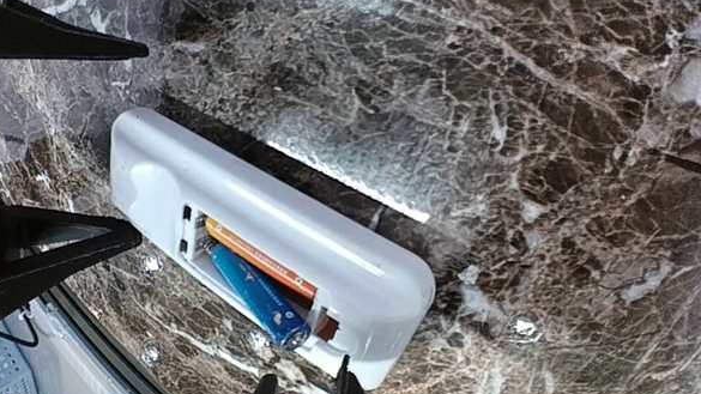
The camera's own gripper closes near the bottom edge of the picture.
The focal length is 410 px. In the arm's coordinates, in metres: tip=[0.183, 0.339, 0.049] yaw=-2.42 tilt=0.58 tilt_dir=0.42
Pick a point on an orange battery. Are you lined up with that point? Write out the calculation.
Orange battery: pixel (217, 231)
Spot straight below the gripper: (341, 353)
Gap right in the image ≈ -0.045 m
Gap up in the image ≈ 0.026 m
Image right, in the arm's axes = (cos(yaw), sin(yaw)) = (cos(-2.42), sin(-2.42)) = (-0.751, -0.661)
Image up, in the arm's axes = (-sin(yaw), cos(yaw)) = (0.661, -0.751)
Move = gap right × image right + gap up × image up = -0.045 × (-0.751, -0.661) + 0.026 × (0.661, -0.751) = (0.051, 0.010) m
Goal = tip + move = (0.183, 0.339) + (0.051, 0.010) = (0.234, 0.349) m
Length of the move = √(0.051² + 0.010²) = 0.052 m
Lined up (within 0.02 m)? 0.052 ≥ 0.02, so no
